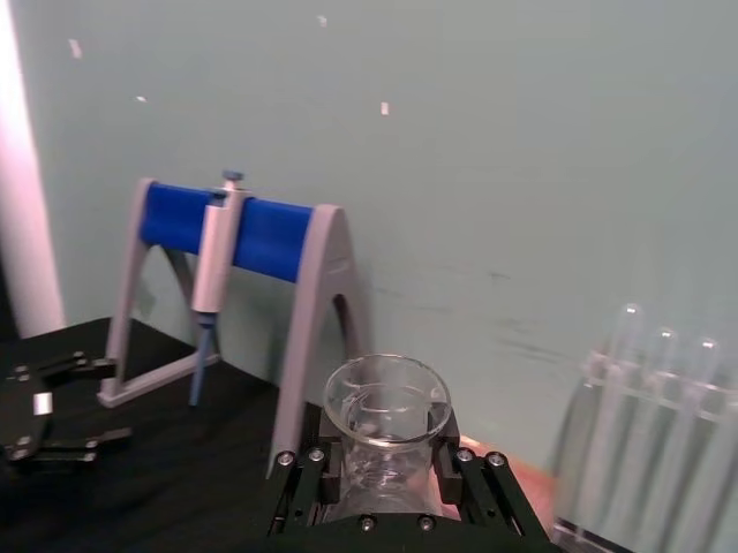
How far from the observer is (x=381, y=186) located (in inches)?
18.11

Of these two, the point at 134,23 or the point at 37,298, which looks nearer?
the point at 134,23

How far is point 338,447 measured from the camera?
0.466ft

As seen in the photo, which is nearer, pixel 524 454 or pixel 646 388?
pixel 646 388

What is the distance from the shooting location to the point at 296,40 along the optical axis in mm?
483

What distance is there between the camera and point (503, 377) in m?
0.428

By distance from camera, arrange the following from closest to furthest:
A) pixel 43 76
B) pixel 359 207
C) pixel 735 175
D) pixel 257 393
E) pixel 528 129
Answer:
pixel 735 175
pixel 528 129
pixel 359 207
pixel 257 393
pixel 43 76

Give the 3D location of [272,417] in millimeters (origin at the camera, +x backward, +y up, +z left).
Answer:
(-554, -173, 114)

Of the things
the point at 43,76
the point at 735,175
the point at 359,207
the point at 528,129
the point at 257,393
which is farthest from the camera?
the point at 43,76

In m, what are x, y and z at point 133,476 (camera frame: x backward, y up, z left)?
(-0.445, -0.198, 0.230)

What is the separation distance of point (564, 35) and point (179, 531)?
511mm

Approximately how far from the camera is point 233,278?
635mm

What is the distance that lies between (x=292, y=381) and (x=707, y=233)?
1.106 feet

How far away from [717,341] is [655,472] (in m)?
0.122

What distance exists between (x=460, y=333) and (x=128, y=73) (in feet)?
2.010

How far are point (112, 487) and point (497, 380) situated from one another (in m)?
0.382

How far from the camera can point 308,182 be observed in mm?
515

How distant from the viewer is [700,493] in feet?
1.146

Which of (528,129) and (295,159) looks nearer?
(528,129)

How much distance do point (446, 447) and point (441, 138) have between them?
0.325 metres

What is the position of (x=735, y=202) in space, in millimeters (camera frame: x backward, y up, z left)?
(-300, 50, -246)

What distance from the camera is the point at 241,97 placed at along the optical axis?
54.6 centimetres

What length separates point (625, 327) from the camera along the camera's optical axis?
0.355m
